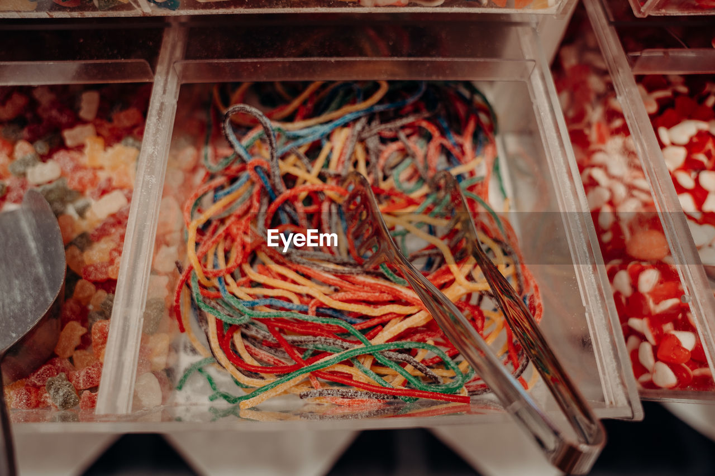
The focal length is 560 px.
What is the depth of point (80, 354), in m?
0.310
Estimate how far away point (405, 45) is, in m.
0.337
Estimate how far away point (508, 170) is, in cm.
38.8
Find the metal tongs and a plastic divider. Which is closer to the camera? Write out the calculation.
Metal tongs: pixel (472, 341), depth ≈ 24.5 cm
Plastic divider: pixel (142, 235), depth ≈ 30.4 cm
Depths: 24.5 < 30.4
Closer: metal tongs
